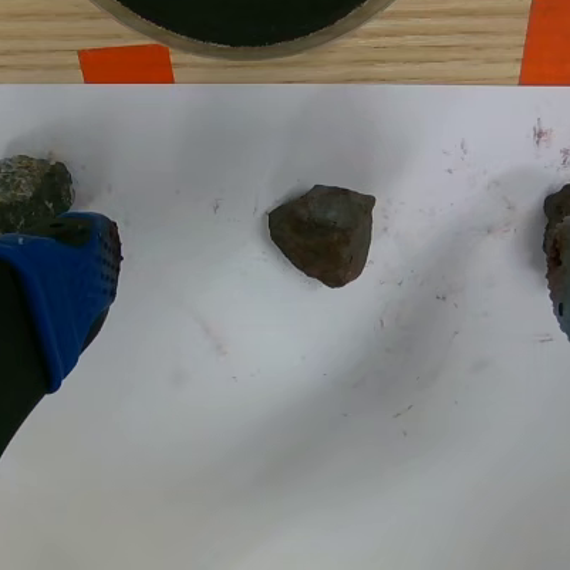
With x increasing toward the image's left edge, which of the grey rock at [10, 195] or the brown rock at [321, 233] has the smaller x?
[A] the grey rock [B] the brown rock
=> B
If the grey rock at [10, 195] is nudged a bit to the left in the camera view, does the horizontal gap between it and the brown rock at [321, 233] shrink?
[A] no [B] yes
=> A
